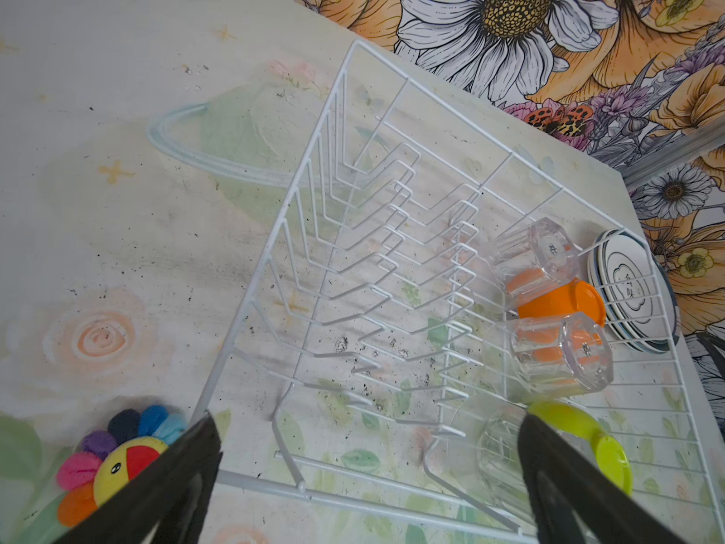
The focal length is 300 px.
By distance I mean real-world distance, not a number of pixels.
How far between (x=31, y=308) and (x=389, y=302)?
0.939ft

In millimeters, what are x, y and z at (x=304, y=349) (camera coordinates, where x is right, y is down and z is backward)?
(-51, 64, -274)

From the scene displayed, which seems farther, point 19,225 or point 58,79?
point 58,79

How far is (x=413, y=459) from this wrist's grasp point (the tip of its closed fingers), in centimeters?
23.7

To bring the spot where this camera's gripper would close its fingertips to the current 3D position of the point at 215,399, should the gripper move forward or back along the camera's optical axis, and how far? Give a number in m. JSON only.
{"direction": "forward", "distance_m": 0.149}

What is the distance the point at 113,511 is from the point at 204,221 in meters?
0.257

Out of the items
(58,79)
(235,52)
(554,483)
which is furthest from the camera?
(235,52)

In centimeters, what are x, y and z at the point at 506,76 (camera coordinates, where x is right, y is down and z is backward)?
(27.1, -34.3, -55.5)

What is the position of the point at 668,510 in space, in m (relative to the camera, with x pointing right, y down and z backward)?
(0.421, 0.306, -0.419)

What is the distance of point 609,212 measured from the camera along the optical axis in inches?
25.43

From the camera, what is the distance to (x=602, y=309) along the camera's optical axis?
1.203ft

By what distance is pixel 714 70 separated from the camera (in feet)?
1.764

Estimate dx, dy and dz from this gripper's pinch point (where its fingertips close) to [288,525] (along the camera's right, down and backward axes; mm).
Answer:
(-58, 131, -143)

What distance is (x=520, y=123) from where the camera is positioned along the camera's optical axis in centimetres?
60.8

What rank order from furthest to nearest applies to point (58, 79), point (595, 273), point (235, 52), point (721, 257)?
point (721, 257) > point (595, 273) > point (235, 52) > point (58, 79)

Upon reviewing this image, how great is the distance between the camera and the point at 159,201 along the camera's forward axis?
0.274 metres

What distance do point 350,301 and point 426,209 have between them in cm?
17.2

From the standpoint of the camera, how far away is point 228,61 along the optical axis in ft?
1.162

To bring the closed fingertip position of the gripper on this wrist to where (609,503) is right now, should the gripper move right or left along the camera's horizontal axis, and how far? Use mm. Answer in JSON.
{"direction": "right", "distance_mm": 49}

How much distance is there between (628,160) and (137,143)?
1.006m

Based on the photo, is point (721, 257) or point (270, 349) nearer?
point (270, 349)

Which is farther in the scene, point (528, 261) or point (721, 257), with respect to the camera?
point (721, 257)

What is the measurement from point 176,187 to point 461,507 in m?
0.391

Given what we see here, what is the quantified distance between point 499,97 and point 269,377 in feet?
2.081

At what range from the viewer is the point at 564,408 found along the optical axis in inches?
12.53

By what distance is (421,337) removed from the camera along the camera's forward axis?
34.3cm

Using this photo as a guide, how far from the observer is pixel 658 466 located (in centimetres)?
43.8
